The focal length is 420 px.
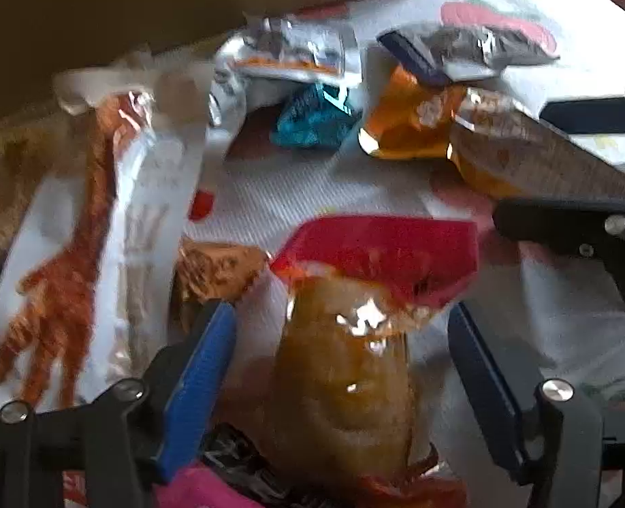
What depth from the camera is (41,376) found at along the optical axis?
0.104 m

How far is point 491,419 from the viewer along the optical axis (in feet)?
0.260

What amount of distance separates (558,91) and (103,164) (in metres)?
0.218

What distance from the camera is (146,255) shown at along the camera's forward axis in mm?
122

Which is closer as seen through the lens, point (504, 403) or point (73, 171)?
point (504, 403)

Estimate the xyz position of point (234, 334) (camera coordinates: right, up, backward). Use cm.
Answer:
(-2.2, -2.2, -11.3)

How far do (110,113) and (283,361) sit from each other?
107mm

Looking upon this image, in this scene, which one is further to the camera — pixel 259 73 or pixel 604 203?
pixel 259 73

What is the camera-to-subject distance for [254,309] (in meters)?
0.131

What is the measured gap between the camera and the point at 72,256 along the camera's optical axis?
4.68 inches

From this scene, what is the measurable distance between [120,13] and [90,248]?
13.2 centimetres

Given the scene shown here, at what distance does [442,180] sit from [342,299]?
8.1cm

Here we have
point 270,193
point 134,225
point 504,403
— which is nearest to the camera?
point 504,403

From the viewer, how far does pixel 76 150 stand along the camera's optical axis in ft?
0.429

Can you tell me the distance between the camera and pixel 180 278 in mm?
123

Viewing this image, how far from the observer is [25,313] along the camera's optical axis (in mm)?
111

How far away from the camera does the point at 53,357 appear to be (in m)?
0.106

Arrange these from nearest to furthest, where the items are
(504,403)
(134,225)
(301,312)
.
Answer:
(504,403)
(301,312)
(134,225)

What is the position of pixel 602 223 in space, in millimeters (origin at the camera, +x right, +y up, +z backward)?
(86, 6, -103)

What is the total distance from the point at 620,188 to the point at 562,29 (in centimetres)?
17.1

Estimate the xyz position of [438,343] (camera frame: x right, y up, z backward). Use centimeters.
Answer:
(3.9, -2.9, -12.6)

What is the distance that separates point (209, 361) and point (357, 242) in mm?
51

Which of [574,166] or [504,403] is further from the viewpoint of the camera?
[574,166]
